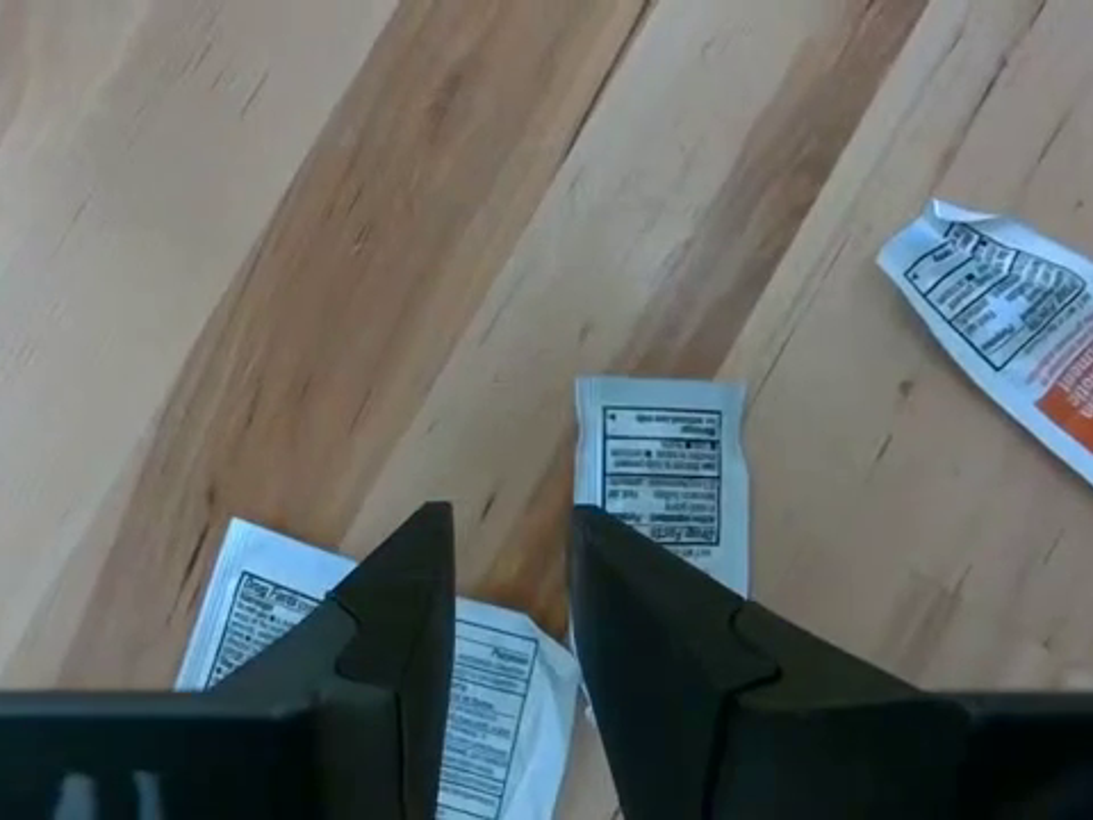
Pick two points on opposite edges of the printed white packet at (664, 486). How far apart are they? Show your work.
Actual span ≈ 3.1 cm
Edges: (574, 486), (748, 486)
Span in pixels = 748 − 574 = 174 px
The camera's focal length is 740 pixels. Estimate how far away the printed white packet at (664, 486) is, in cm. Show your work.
Distance from the camera = focal length × actual span ÷ span in pixels = 740 × 3.1 ÷ 174 = 13.2 cm
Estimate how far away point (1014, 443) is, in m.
0.130
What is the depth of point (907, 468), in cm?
13.1
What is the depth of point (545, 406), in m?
0.136
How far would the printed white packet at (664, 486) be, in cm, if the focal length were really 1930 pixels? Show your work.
Distance from the camera = focal length × actual span ÷ span in pixels = 1930 × 3.1 ÷ 174 = 34.4 cm
